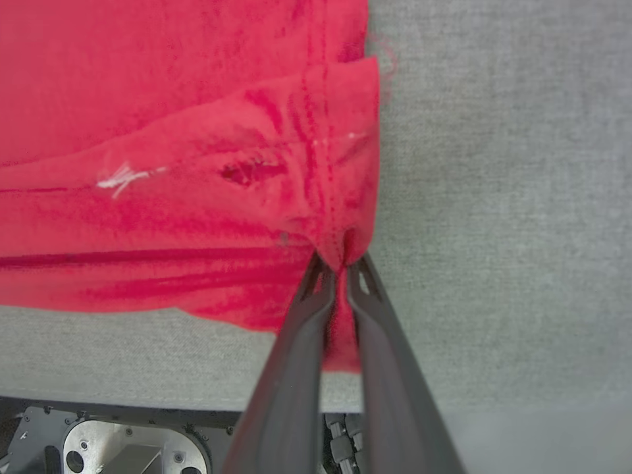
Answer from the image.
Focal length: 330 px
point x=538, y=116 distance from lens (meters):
0.10
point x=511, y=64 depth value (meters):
0.10
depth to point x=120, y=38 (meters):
0.11
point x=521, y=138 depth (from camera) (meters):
0.10
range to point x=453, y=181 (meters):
0.11
